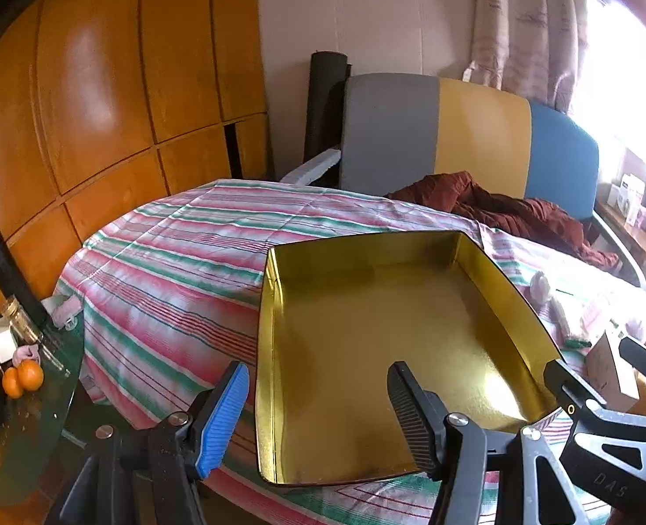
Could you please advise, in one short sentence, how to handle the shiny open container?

Grip it gently by one of its raised side walls and keep it level.

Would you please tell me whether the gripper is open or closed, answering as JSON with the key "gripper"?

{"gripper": "open"}

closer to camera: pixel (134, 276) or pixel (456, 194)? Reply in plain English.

Going with pixel (134, 276).

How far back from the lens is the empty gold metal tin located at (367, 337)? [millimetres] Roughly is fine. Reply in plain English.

276 mm from the camera.

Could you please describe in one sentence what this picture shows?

Black gripper fingers are in front of an empty, gold-coloured open container on a striped cloth, with a grey, yellow and blue padded seat and curved wooden panels behind it.

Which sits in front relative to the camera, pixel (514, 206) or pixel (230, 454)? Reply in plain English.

Pixel (230, 454) is closest.

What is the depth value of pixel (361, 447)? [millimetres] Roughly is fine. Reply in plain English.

Approximately 180 mm.

